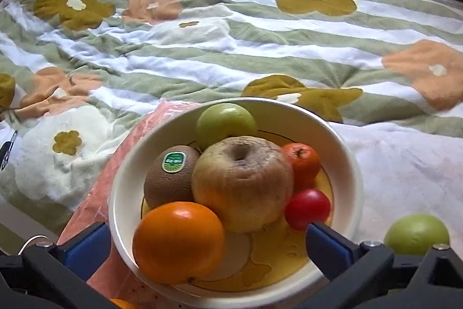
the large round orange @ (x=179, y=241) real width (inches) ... 2.3
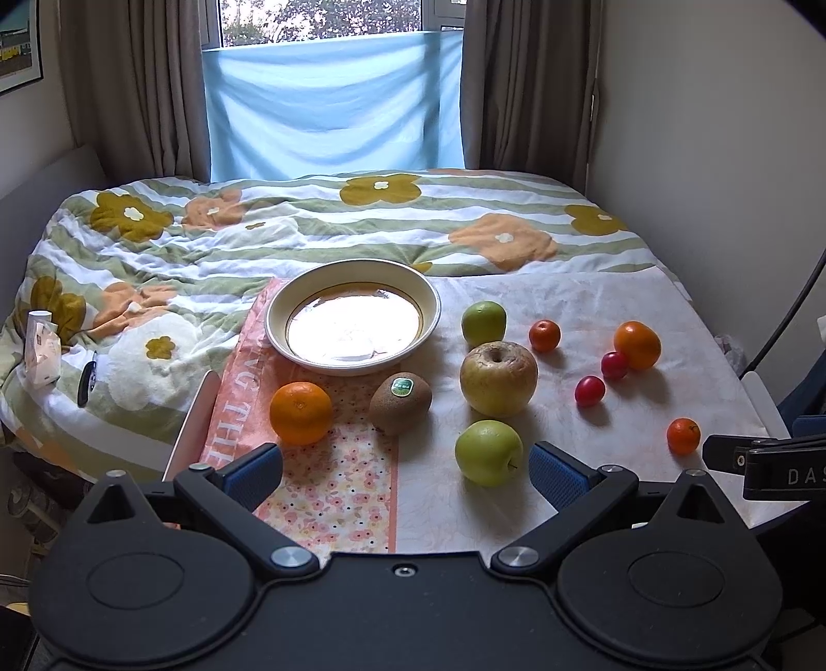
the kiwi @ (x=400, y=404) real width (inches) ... 1.9
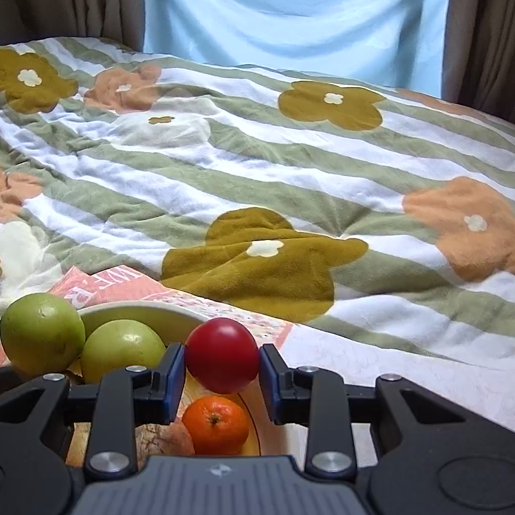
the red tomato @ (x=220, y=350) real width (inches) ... 1.2
